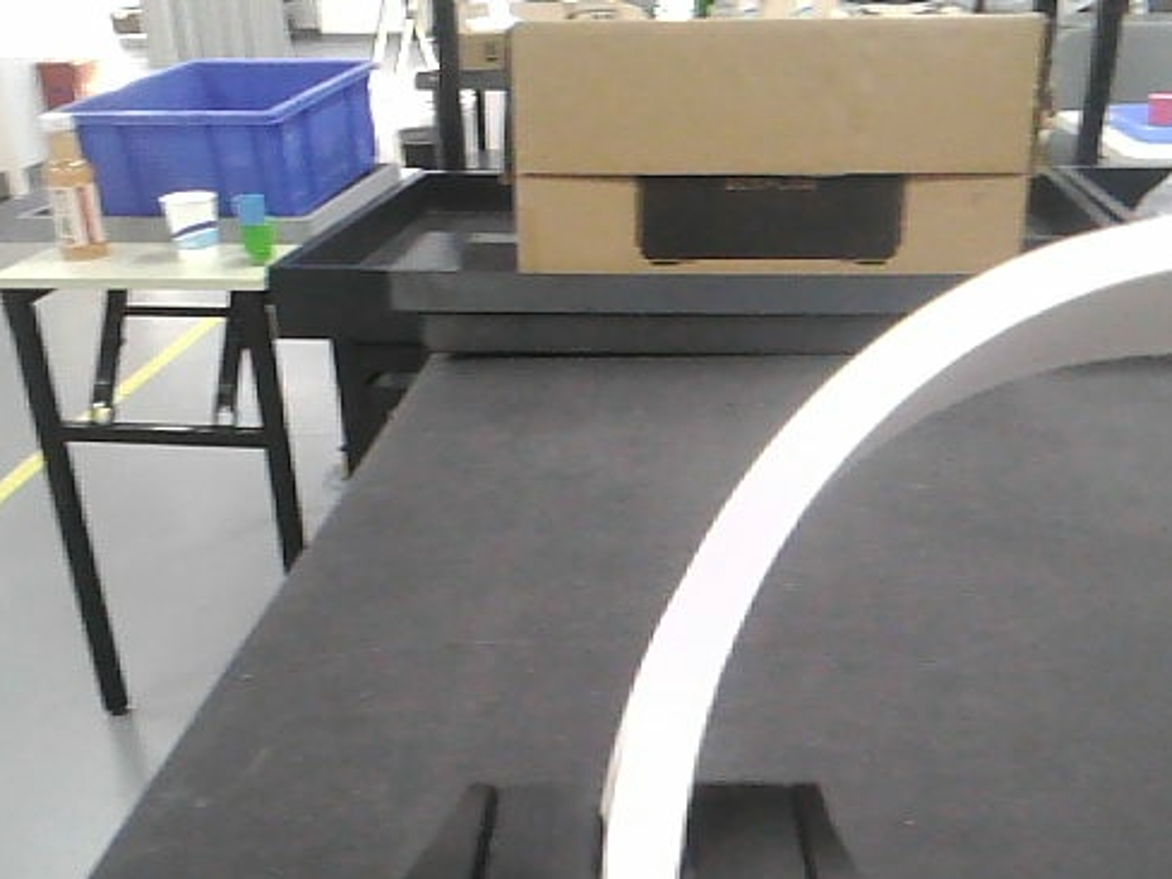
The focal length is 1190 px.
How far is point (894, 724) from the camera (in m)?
0.597
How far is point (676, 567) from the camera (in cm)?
75.7
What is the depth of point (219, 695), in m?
0.641
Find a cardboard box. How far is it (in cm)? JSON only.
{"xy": [767, 142], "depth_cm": 104.1}
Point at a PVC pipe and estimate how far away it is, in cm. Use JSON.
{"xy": [841, 459], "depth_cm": 11.8}
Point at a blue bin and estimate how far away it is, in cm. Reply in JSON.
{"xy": [226, 133], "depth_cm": 160.9}
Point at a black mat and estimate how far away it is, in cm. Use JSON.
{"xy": [359, 721], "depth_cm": 62.5}
